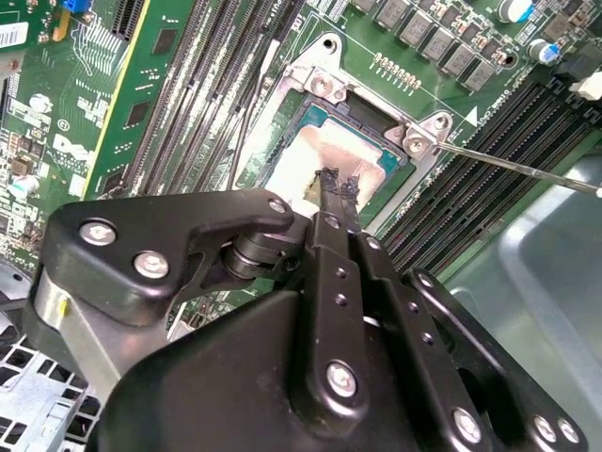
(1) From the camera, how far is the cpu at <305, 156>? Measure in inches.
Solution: The cpu at <305, 156> sits about 6.2 inches away.
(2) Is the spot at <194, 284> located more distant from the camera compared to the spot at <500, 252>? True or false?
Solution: False
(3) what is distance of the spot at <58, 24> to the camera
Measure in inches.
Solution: That's 5.2 inches.
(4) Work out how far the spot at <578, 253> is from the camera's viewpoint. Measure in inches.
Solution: Depth: 5.8 inches.
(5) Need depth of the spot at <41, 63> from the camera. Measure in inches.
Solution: Maybe 5.9 inches.
